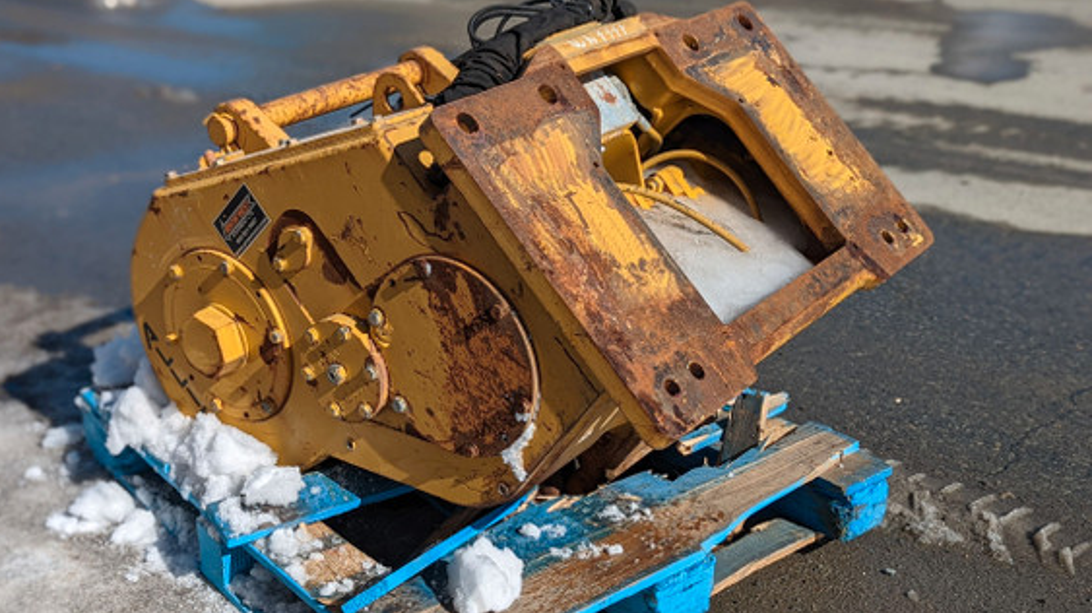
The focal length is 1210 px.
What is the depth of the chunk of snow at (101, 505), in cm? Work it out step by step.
Endpoints: (82, 522), (119, 485)
Physical span ≈ 16.0 cm
Span in the image = √((119 − 82)² + (522 − 485)²) = 52 px
Depth = focal length × physical span / span in the image = 1210 × 16.0 / 52 = 372.3 cm
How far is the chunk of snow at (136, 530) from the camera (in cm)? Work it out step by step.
Endpoints: (110, 535), (158, 535)
Physical span ≈ 14.1 cm
Span in the image = 158 − 110 = 48 px
Depth = focal length × physical span / span in the image = 1210 × 14.1 / 48 = 355.4 cm
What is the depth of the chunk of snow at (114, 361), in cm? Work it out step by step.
Endpoints: (119, 334), (118, 388)
Physical span ≈ 17.5 cm
Span in the image = √((119 − 118)² + (388 − 334)²) = 54 px
Depth = focal length × physical span / span in the image = 1210 × 17.5 / 54 = 392.1 cm
